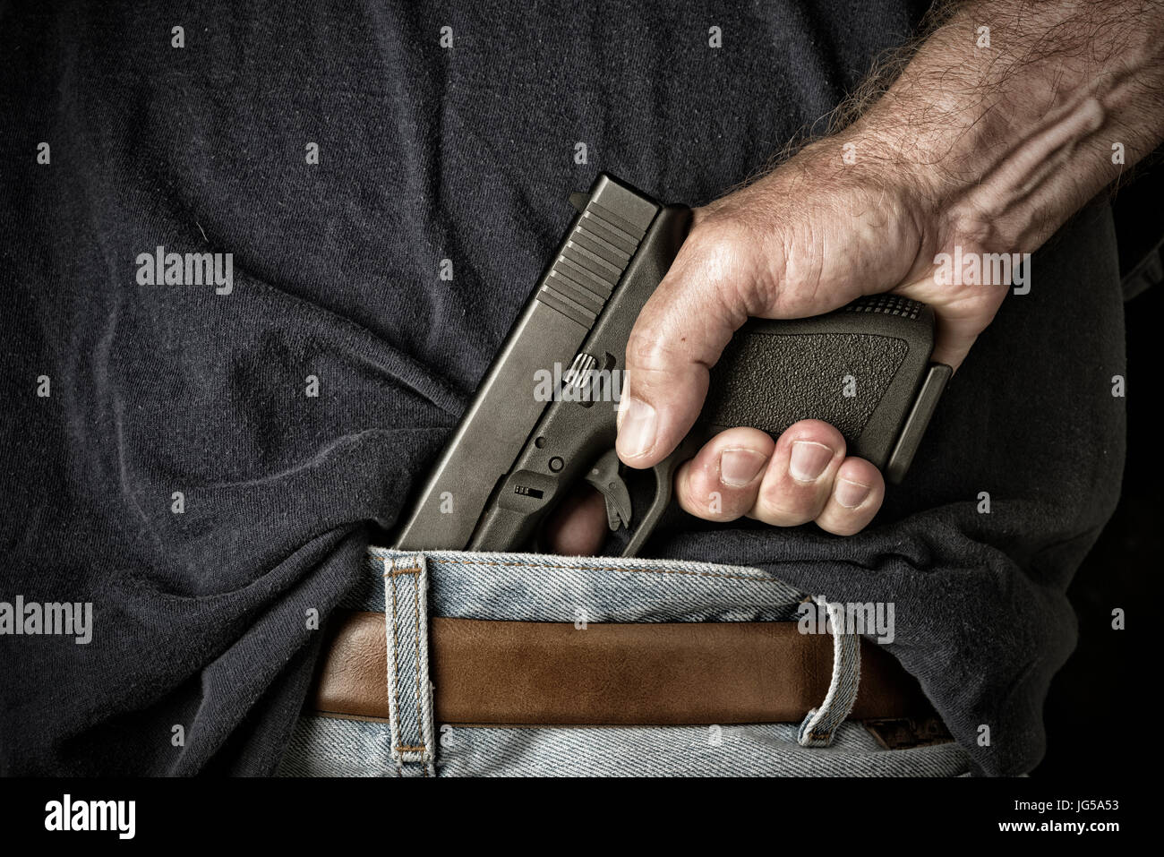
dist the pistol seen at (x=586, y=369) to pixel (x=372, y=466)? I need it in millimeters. Around 77 millimeters
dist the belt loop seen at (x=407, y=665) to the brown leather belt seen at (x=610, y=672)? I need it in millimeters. Around 65 millimeters
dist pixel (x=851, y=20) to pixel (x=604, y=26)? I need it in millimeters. Around 89 millimeters
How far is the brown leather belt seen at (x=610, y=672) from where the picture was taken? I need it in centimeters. Around 38.0 centimeters
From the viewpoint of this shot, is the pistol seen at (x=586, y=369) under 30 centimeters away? No
